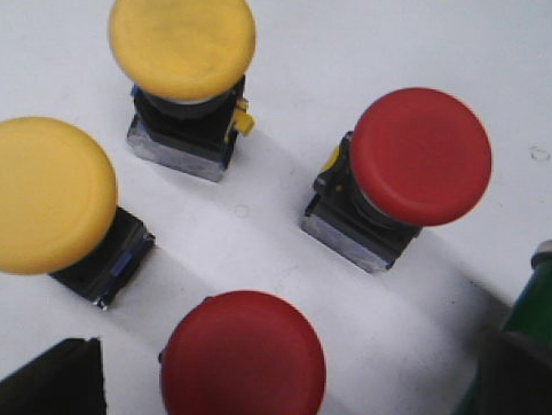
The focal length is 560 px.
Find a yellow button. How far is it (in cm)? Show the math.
Location: (31, 188)
Edges: (30, 117), (30, 273)
Span in pixels = 273 - 117 = 156 px
Real span ≈ 3.8 cm
Depth = focal length × real span / span in pixels = 560 × 3.8 / 156 = 13.6 cm
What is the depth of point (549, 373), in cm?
8.5
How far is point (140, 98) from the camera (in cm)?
18.0
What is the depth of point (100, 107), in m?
0.216
